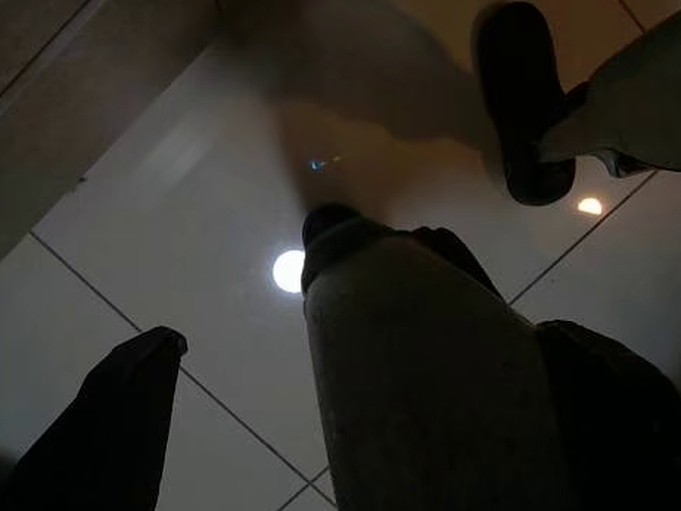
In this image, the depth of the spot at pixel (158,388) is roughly 9.7 cm.
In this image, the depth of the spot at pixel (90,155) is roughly 51.2 cm.
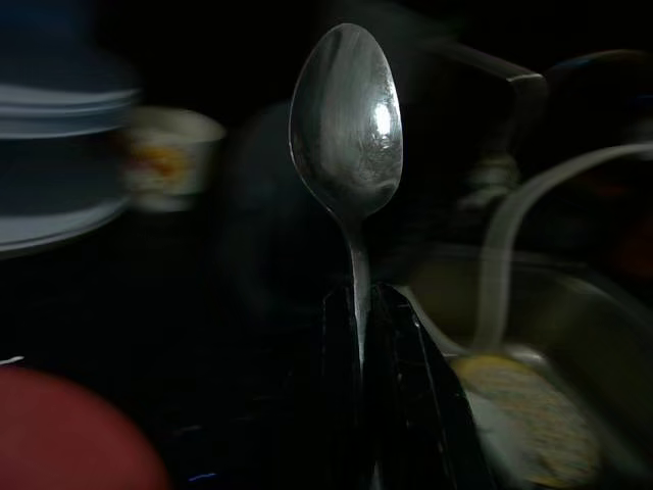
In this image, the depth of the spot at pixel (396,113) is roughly 12.0 cm.
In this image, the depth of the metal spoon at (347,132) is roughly 12.0 cm.
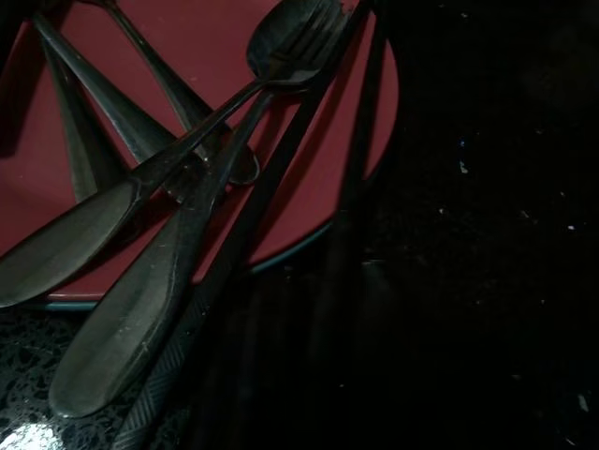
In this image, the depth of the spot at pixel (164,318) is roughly 9.2 cm.
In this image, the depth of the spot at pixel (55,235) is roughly 11.4 cm.
